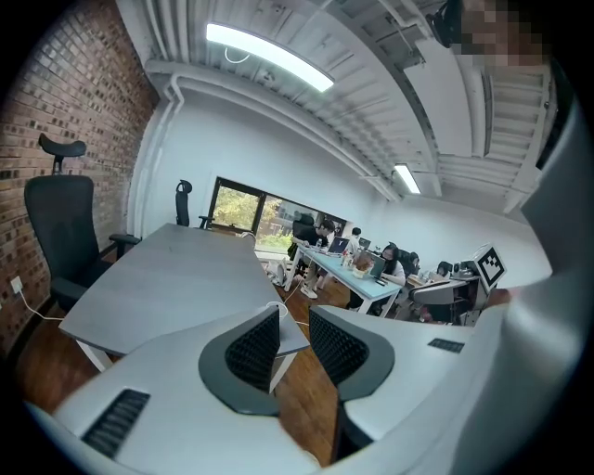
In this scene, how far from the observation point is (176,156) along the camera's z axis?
5.137 feet

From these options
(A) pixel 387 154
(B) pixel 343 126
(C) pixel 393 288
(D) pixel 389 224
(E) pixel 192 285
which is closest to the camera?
(E) pixel 192 285

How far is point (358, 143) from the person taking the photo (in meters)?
2.510

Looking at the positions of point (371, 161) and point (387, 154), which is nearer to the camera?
point (387, 154)

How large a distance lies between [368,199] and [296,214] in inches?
102.28

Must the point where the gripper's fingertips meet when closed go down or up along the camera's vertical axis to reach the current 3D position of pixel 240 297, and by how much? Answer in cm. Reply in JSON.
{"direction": "down", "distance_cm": 21.7}

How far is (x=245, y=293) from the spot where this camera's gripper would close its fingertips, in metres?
0.589

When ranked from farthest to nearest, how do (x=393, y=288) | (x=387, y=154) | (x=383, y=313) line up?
(x=387, y=154) → (x=383, y=313) → (x=393, y=288)

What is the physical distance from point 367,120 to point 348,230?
2984 mm

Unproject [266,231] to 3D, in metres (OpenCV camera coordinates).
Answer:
(-0.590, -0.103, 2.923)

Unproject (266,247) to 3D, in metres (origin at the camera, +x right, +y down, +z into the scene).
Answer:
(-0.614, 0.242, 3.042)

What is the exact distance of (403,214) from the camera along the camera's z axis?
349.8cm

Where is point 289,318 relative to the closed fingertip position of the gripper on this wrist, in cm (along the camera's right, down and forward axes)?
(-3.1, 28.7, 41.8)

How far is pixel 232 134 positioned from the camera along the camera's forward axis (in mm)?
1867

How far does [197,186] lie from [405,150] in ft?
12.528

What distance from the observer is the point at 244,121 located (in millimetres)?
1872

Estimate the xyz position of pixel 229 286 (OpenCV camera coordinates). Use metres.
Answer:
(-0.310, 0.239, 0.613)

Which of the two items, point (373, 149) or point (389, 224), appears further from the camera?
point (389, 224)

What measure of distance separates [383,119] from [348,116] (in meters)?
0.587

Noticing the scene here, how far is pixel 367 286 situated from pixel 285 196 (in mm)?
2187

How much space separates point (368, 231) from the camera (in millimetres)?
4257

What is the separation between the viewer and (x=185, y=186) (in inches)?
52.79

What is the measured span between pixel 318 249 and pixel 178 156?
2.471 m

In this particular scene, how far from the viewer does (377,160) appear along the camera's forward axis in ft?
9.327

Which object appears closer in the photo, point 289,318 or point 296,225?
point 289,318

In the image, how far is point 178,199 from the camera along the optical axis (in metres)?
1.231

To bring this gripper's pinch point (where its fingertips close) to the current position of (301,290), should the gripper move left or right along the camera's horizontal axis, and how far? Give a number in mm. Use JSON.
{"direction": "right", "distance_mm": 94}
